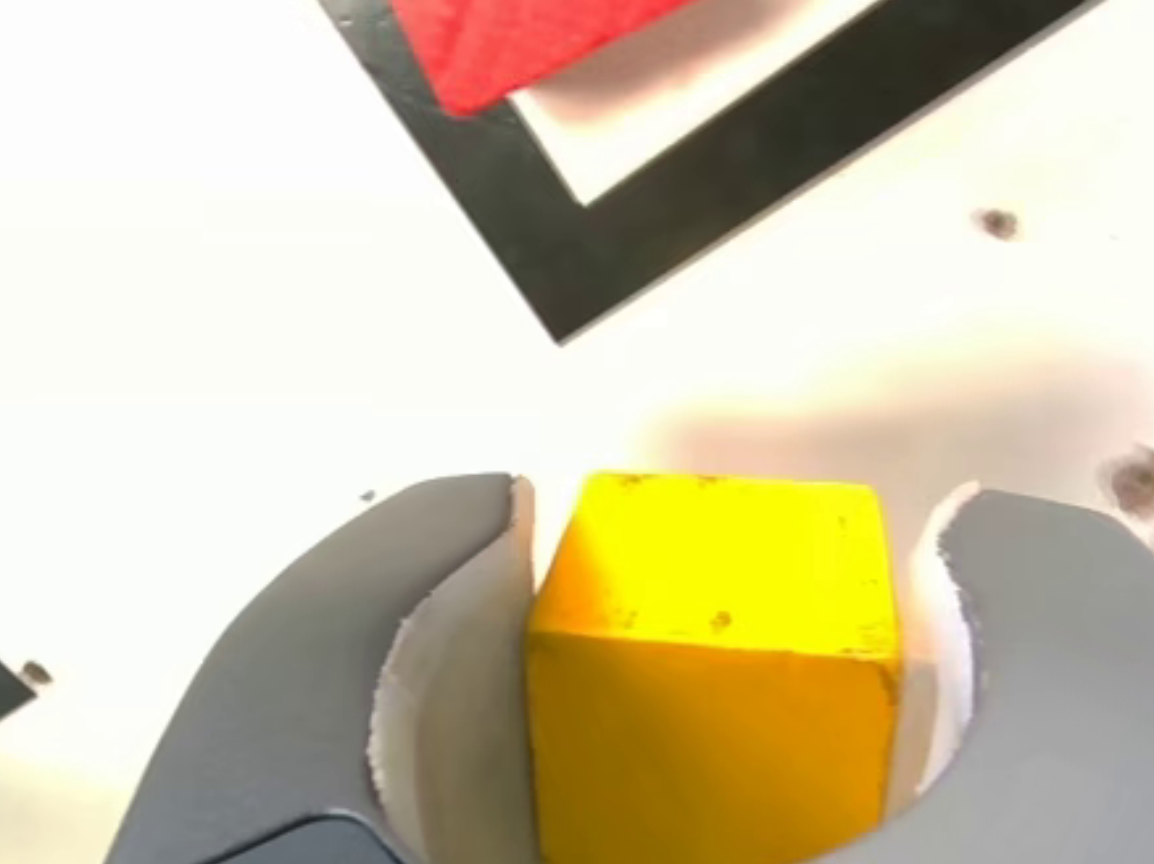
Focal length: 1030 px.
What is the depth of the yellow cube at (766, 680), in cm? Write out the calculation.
Real size ~ 3.8 cm
Endpoints: (528, 680), (897, 680)
Size in the image = 897 - 528 = 369 px
Distance from the camera = focal length * real size / size in the image = 1030 * 3.8 / 369 = 10.6 cm
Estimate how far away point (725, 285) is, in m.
0.177
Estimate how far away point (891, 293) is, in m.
0.173
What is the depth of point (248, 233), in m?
0.189
